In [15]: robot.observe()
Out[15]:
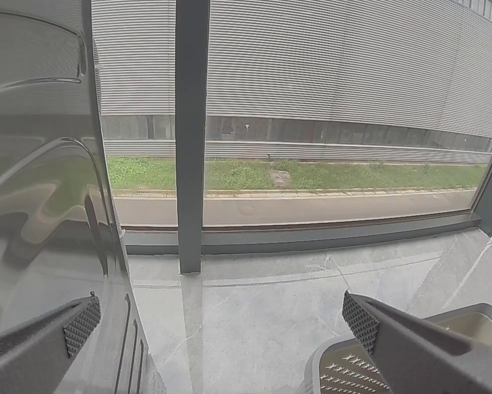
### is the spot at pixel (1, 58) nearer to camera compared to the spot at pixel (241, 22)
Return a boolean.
true

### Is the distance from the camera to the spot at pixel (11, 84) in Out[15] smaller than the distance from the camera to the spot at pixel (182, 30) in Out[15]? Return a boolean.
true

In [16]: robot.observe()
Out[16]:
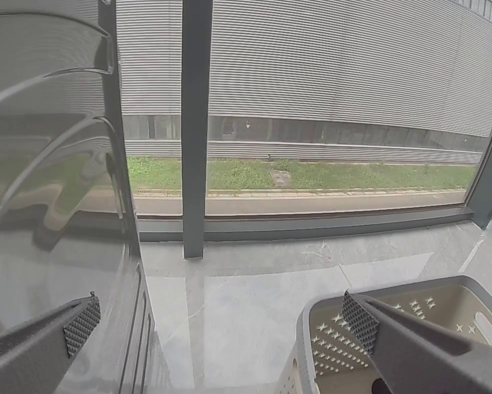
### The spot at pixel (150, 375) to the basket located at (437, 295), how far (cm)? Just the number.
62.3

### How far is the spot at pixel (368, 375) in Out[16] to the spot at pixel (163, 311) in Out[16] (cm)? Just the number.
55.7

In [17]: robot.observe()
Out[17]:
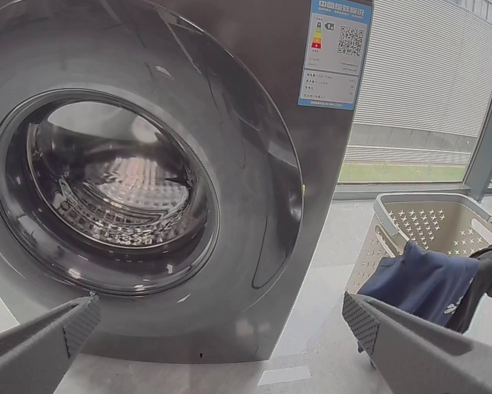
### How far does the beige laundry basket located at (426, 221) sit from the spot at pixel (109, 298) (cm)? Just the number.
83.2

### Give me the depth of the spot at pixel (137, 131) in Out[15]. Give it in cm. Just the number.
66.4

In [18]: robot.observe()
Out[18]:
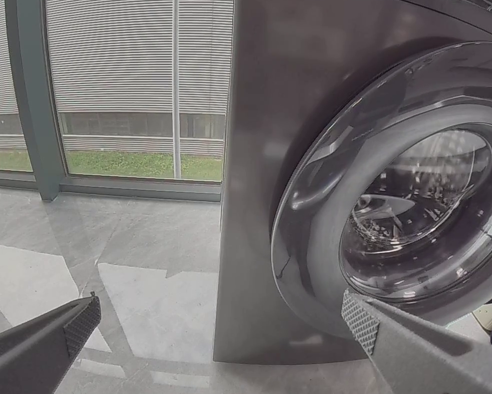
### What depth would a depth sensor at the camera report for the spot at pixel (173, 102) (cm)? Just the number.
95.1

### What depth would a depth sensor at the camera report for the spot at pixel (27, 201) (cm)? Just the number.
96.5

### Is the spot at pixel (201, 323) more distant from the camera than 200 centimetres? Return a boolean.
false

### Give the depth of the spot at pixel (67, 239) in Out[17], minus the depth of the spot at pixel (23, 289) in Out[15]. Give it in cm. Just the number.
24.1

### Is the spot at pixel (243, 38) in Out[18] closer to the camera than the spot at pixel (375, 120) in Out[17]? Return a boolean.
true

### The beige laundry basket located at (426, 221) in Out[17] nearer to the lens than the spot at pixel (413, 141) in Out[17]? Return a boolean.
true

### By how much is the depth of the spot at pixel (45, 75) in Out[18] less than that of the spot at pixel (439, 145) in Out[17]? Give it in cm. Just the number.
51.9

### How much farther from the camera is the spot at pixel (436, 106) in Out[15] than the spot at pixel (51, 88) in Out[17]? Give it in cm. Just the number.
62.3

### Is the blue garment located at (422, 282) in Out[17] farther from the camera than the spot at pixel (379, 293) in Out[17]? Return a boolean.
false

